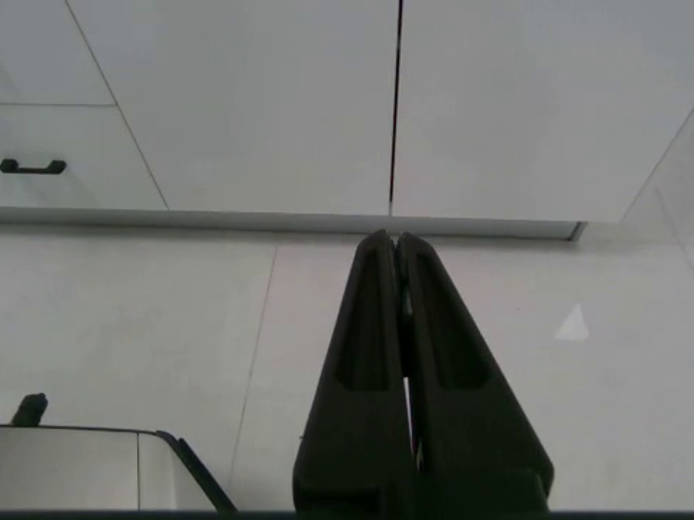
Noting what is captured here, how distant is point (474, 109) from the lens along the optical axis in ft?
1.974

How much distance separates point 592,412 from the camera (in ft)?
2.155

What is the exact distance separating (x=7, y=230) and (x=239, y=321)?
521 millimetres

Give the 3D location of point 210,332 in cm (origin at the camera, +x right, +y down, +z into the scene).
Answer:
(-21.6, 11.8, 76.2)

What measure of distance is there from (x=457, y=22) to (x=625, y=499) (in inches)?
24.33

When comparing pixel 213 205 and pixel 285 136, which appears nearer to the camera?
pixel 285 136

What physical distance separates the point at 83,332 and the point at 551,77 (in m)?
0.780

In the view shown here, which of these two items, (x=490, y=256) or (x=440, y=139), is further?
(x=490, y=256)

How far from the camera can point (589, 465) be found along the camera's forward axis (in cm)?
61.3

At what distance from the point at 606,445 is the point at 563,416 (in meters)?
0.063

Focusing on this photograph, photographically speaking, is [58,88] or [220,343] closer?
[58,88]

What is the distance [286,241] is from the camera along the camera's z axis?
2.869 feet

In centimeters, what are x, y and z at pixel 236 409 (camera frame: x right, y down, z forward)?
(-15.7, 21.5, 68.3)

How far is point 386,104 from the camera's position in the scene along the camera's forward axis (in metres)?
0.608

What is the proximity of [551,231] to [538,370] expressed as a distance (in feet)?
0.896

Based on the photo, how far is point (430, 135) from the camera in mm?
637

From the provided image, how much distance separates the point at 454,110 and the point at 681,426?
538mm

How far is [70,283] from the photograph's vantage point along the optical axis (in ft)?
2.750

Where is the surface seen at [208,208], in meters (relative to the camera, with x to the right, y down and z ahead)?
(-0.223, -0.083, 0.783)

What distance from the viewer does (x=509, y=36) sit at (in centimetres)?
52.9

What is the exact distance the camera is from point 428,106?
1.984 feet
